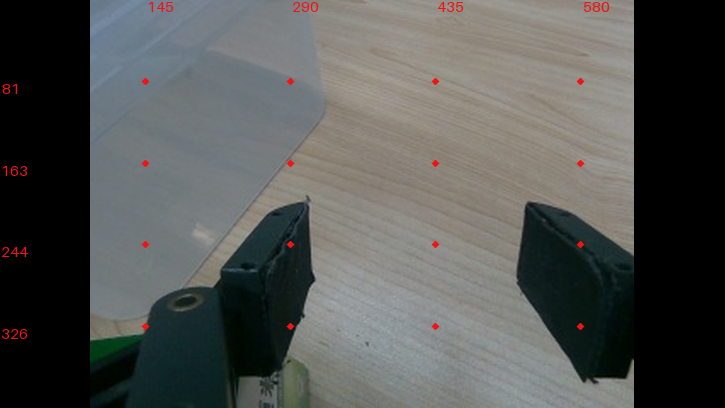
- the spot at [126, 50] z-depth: 4.4 inches
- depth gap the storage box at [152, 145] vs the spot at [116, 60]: 1.0 inches
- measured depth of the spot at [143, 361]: 2.1 inches
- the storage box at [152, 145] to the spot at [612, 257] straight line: 5.7 inches
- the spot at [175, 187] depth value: 6.1 inches
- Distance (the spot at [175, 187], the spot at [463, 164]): 5.7 inches
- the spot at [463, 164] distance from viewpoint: 8.2 inches
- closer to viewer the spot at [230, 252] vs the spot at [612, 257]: The spot at [612, 257]
